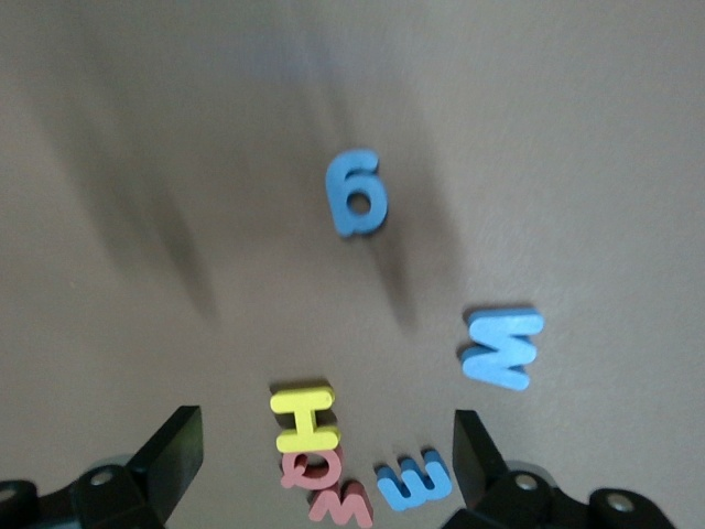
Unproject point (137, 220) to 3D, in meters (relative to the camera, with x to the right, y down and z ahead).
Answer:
(-0.100, -0.022, 0.195)

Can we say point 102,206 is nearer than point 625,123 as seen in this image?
No

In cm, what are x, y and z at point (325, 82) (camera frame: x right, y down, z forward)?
(-1.2, -7.4, 16.9)

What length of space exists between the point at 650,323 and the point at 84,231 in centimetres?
26.2

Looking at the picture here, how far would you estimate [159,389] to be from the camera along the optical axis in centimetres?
22.4

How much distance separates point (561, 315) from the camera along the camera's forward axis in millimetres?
191

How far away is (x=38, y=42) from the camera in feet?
0.57

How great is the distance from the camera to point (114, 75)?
0.17 metres

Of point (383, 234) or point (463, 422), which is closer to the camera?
point (463, 422)

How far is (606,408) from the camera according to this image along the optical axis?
0.20 m

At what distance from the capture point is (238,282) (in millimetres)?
200

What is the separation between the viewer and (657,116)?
0.16 meters

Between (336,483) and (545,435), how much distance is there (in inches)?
4.43

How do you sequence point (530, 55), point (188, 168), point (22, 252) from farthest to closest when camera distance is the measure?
point (22, 252), point (188, 168), point (530, 55)

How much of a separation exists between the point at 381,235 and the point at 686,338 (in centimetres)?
14.4

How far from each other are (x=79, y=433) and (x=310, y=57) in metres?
0.23

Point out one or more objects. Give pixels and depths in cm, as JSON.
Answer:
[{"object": "letters", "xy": [414, 487], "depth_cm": 22.2}]

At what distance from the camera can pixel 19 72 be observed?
0.18 m
